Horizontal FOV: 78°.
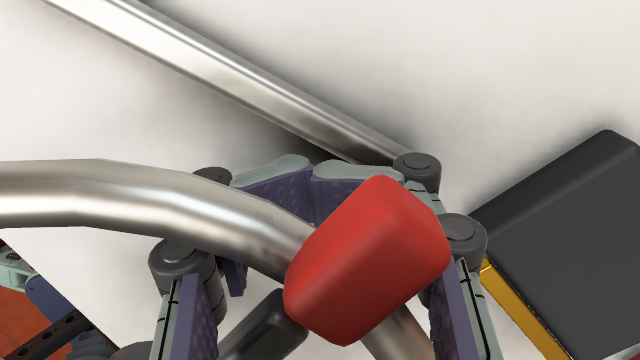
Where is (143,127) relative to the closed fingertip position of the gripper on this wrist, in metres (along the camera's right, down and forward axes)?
(-0.062, -0.019, 0.005)

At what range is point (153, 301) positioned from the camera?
184 millimetres

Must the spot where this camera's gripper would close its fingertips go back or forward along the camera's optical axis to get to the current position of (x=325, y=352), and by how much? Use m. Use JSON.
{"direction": "forward", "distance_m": 0.057}

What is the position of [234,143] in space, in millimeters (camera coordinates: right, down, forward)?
(-32, -14, 148)

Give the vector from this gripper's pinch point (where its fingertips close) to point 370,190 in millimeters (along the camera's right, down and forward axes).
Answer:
(13, 2, -63)

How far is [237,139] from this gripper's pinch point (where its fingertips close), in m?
0.032

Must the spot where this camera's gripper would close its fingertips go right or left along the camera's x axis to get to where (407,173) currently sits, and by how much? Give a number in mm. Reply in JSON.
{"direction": "right", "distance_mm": 29}

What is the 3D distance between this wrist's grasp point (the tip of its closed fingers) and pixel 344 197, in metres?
0.022

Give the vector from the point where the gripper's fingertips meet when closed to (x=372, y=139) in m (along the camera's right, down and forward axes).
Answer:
(0.021, -0.014, -0.004)

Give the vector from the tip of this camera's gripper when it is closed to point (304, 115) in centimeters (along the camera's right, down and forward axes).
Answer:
(-0.2, -2.1, -0.8)

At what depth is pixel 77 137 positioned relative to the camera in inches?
5.82

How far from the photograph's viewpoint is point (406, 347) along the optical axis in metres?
0.100

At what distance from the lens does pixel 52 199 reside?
8.2 centimetres

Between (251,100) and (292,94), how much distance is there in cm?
1.4

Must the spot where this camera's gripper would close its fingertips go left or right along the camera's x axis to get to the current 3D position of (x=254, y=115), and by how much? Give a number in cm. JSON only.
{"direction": "left", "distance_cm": 2.1}

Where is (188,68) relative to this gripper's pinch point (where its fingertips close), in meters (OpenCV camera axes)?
(-0.039, -0.035, -0.014)

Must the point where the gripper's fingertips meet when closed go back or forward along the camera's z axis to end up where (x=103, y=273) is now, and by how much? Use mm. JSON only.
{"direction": "forward", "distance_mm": 37}

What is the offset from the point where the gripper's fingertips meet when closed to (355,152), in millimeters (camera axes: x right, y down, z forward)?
(15, -9, -3)

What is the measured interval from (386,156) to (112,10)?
97mm
